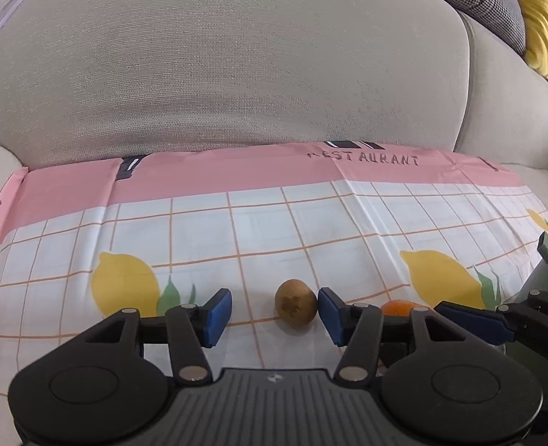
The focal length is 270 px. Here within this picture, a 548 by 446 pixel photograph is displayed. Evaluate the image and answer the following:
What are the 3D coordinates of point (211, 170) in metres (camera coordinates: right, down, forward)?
(-0.063, -0.052, 0.266)

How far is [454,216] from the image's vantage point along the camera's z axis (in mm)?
263

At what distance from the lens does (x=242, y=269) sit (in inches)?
7.47

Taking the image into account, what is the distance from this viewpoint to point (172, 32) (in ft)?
0.796

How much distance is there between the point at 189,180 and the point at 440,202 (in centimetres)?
27.7

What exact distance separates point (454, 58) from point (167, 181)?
1.633 feet

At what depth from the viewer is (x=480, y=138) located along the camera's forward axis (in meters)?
0.429

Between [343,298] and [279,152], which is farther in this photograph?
[279,152]

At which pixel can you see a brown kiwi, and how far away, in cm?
(296,307), 14.9 cm

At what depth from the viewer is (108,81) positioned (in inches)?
9.82

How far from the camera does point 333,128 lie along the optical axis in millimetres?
356

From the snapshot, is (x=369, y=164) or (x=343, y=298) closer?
(x=343, y=298)

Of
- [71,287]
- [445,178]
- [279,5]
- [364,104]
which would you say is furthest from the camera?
[364,104]

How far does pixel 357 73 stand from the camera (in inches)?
12.63

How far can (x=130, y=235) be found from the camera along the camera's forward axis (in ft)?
0.647

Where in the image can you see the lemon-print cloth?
(258,226)

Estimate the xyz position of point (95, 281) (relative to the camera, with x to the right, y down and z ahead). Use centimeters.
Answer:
(-13.0, 4.2, 16.4)

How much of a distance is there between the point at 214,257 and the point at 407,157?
11.44 inches

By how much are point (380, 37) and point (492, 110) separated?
329mm

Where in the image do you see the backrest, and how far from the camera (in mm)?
(235, 77), 291 mm
